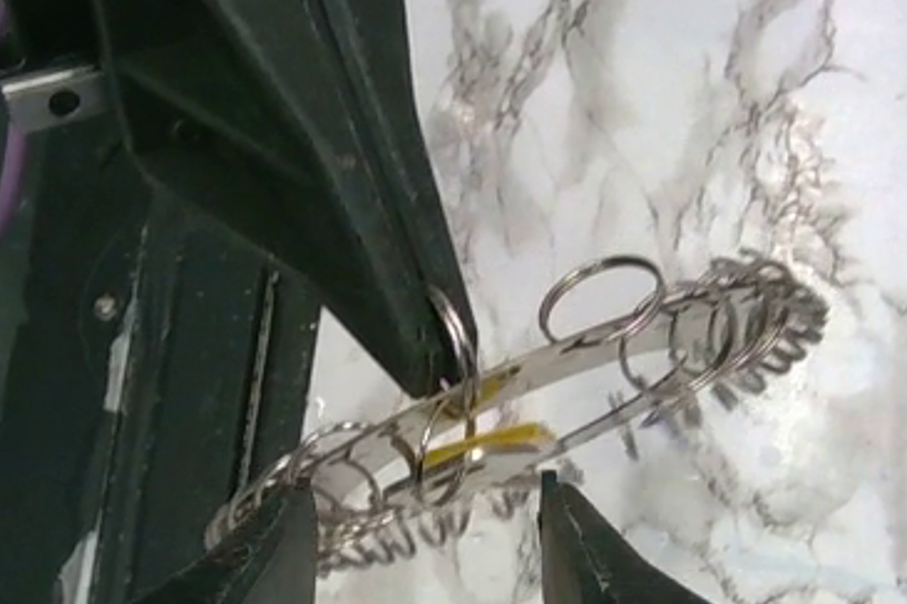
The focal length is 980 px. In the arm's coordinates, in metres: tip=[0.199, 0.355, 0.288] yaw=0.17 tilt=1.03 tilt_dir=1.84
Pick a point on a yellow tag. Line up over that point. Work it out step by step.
Yellow tag: at (446, 451)
Going straight down, the gripper lands at: (439, 505)
Gap right in the image ≈ 0.002 m
Gap up in the image ≈ 0.009 m
Image right, in the arm's axes = (cos(yaw), sin(yaw)) = (cos(0.17), sin(0.17)) = (0.986, 0.169)
Image up, in the arm's axes = (-sin(yaw), cos(yaw)) = (-0.169, 0.986)
Move = gap right × image right + gap up × image up = 0.002 × (0.986, 0.169) + 0.009 × (-0.169, 0.986) = (0.000, 0.009) m
Target = tip + move = (0.199, 0.355) + (0.000, 0.009) = (0.199, 0.364) m
Length of the move = √(0.000² + 0.009²) = 0.009 m
Lined up already (within 0.02 m)? 0.009 < 0.02, so yes
